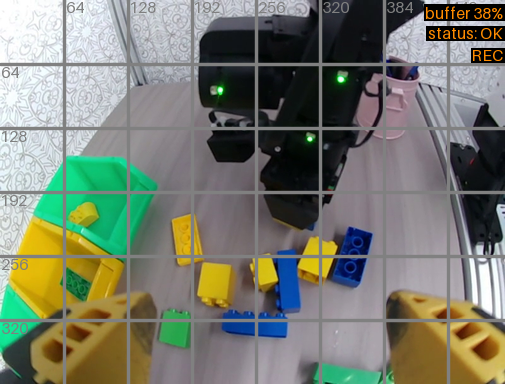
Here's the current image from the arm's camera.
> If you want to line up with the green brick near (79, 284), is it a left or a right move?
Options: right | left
left
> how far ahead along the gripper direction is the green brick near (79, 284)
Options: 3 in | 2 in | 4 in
4 in
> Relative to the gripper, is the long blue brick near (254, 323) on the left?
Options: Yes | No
Yes
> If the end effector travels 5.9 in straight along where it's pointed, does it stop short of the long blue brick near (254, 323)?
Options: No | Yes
No
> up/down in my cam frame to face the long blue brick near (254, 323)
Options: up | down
down
